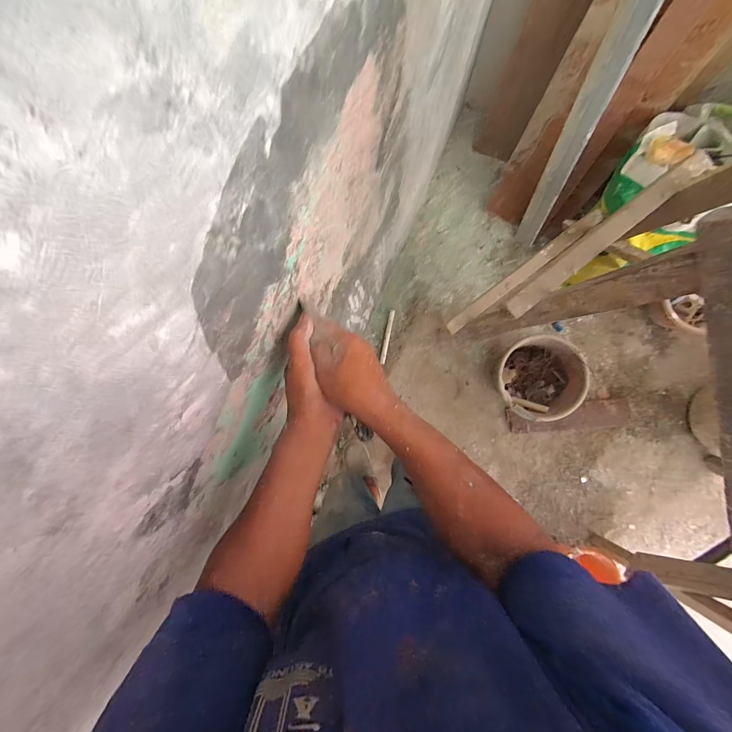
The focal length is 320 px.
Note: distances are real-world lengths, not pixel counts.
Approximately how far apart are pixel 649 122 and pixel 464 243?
59.4 cm

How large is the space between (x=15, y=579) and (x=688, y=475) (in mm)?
1748

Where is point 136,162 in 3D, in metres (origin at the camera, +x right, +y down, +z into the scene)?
(-0.097, -0.086, 0.137)

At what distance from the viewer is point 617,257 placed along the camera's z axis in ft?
3.163

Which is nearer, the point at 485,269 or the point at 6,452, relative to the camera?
the point at 6,452

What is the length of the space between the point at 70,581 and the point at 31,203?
0.227 meters

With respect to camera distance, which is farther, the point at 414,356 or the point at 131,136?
the point at 414,356

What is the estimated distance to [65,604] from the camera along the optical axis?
208 millimetres

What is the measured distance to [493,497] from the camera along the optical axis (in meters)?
0.317

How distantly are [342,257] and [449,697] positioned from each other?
0.492 meters

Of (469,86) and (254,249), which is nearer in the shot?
(254,249)

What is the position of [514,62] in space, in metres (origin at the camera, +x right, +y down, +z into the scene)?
(0.475, -0.971, 1.029)

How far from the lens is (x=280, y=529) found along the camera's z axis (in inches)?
12.80

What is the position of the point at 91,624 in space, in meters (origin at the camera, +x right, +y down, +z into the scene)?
(-0.212, 0.200, 0.249)

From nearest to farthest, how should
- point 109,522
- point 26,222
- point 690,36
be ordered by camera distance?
point 26,222, point 109,522, point 690,36

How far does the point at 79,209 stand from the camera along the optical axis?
0.123 metres

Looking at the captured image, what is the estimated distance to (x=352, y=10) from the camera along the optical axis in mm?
246

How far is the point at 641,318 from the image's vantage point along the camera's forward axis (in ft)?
4.107

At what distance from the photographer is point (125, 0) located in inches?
4.38

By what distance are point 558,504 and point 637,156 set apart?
1155 millimetres

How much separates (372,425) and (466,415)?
1.030m

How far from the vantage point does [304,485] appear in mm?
346

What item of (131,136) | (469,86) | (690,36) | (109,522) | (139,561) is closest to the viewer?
(131,136)
